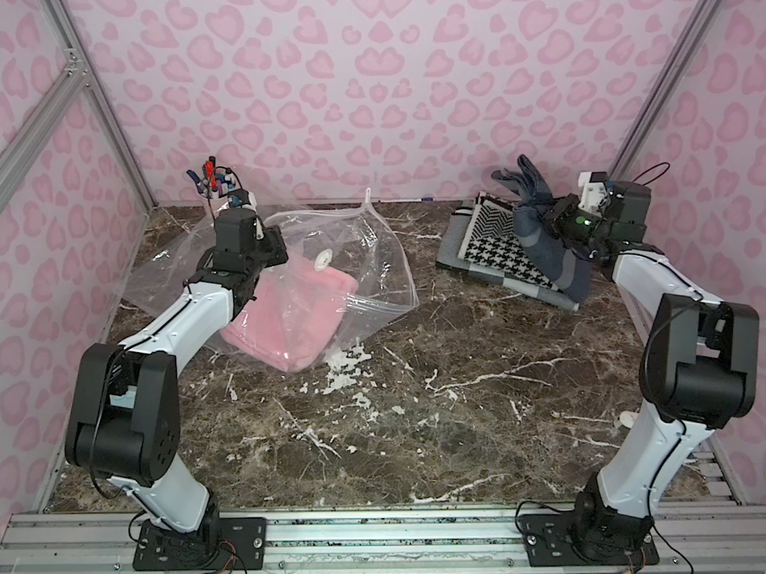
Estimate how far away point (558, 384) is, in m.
0.920
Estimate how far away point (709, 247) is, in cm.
92.7
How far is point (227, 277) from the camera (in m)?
0.687
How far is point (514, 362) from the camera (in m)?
0.952
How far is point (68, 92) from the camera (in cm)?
88.0
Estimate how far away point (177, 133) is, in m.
1.112
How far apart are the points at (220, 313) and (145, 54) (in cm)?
62.7
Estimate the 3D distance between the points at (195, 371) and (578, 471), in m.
0.726
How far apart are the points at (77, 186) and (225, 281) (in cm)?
52.7
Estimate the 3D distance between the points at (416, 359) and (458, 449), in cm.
18.4
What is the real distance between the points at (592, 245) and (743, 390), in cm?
30.8
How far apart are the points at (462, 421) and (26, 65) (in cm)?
100.0
